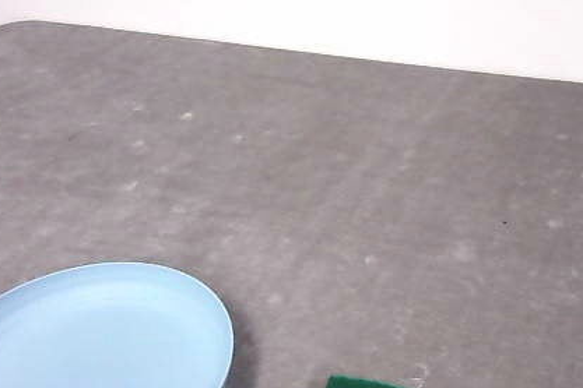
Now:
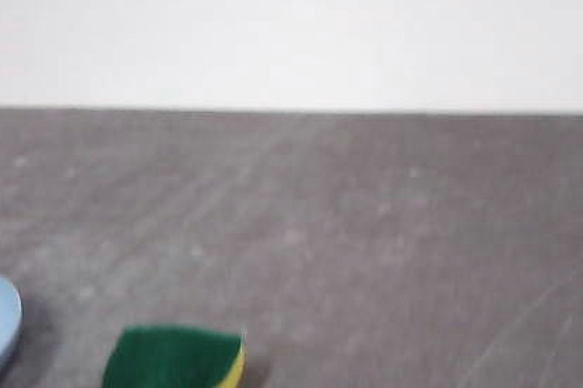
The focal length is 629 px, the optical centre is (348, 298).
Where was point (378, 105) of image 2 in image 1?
[544, 71]
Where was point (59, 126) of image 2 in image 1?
[216, 68]
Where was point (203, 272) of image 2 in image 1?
[379, 289]
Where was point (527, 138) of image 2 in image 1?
out of view
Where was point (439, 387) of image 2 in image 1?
out of view
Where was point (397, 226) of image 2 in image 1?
[570, 251]
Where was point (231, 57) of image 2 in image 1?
[394, 7]
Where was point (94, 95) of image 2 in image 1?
[248, 32]
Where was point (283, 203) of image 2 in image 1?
[450, 204]
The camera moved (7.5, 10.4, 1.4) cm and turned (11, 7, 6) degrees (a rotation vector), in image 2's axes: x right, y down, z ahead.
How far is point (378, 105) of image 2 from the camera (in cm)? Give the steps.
Same point in image 1: (544, 71)
Lens distortion: small
With the camera's turn undone = (544, 71) rotated by (-11, -7, -6) degrees = (438, 191)
Shift in y = 191 - 105 = 86 px
Pixels from centre = 191 - 298 = -107 px
Depth = (focal length × move down - pixels from centre × move ahead) / shift = (629 × 10.4 - (-107) × 1.4) / 86 = (6541.6 - (-149.8)) / 86 = 6691.4 / 86 = 77.8 cm
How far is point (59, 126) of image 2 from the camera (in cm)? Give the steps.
Same point in image 1: (216, 68)
Lens distortion: small
With the camera's turn undone = (216, 68) rotated by (-11, -7, -6) degrees = (125, 210)
Shift in y = 210 - 126 = 84 px
Pixels from centre = 210 - 298 = -88 px
Depth = (focal length × move down - pixels from centre × move ahead) / shift = (629 × 10.4 - (-88) × 1.4) / 84 = (6541.6 - (-123.2)) / 84 = 6664.8 / 84 = 79.3 cm
